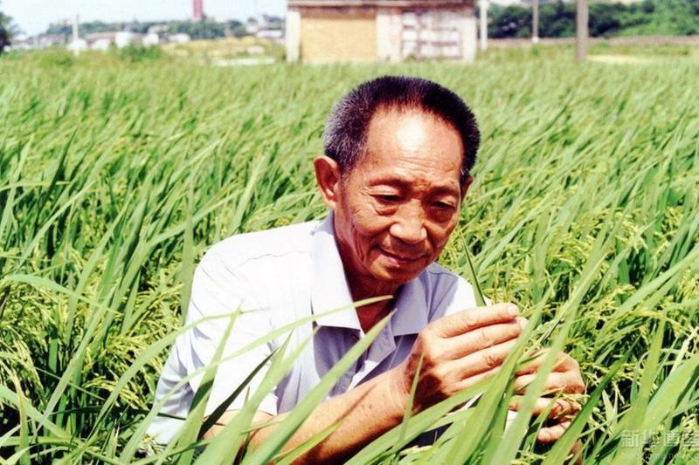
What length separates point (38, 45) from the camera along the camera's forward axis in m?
20.5

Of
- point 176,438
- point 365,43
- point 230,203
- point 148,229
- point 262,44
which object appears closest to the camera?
point 176,438

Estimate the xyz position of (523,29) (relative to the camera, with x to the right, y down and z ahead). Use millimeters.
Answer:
(8911, -10407, 54594)

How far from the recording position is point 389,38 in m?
22.5

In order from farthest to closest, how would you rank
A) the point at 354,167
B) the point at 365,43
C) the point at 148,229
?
1. the point at 365,43
2. the point at 148,229
3. the point at 354,167

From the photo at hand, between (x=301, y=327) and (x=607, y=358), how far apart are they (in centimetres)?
62

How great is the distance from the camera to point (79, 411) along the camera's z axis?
4.73 feet

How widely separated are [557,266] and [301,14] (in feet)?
66.0

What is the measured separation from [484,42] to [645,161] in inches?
1284

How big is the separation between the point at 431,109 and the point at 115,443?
2.02ft

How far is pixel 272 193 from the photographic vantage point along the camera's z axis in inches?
105

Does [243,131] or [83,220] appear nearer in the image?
[83,220]

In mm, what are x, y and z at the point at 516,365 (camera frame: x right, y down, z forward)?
(176, 141, 1126)

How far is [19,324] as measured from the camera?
174 cm

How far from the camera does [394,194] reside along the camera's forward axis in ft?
4.88

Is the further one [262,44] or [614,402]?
[262,44]

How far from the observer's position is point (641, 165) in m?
2.89

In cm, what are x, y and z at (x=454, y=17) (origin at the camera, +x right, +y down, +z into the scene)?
(226, -462, 2297)

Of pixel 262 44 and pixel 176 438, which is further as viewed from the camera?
pixel 262 44

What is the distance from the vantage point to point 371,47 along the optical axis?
73.4ft

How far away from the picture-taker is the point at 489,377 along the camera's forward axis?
1.17 meters

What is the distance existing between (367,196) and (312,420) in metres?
0.34

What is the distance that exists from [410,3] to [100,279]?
2136cm
